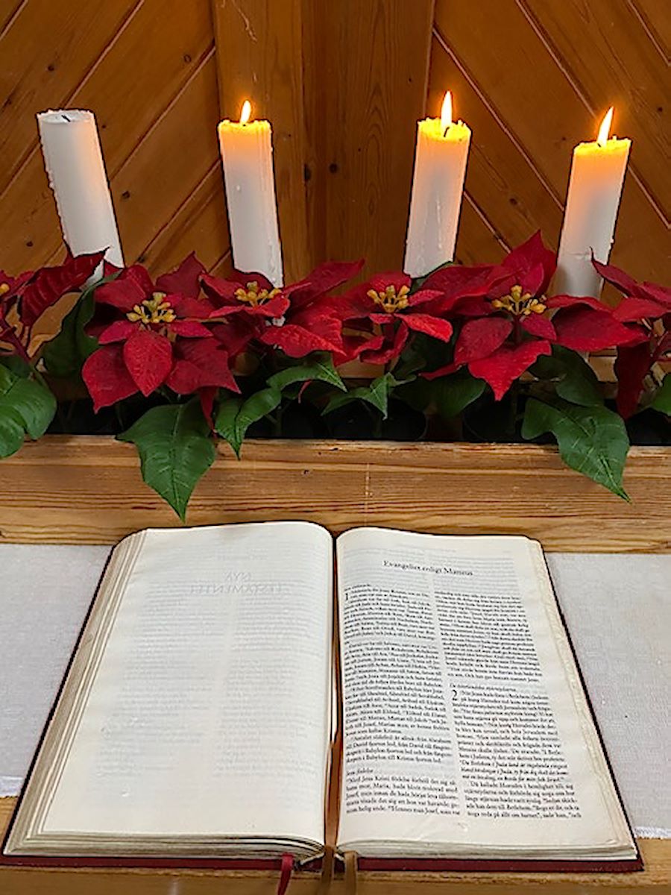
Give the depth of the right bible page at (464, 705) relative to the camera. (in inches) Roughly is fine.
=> Approximately 41 in
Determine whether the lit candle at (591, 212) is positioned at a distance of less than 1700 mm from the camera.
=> Yes
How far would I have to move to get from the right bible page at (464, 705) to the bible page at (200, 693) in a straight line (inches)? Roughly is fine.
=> Approximately 8 in
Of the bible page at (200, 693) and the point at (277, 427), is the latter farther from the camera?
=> Yes
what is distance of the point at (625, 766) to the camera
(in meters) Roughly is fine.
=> Approximately 1.01 m
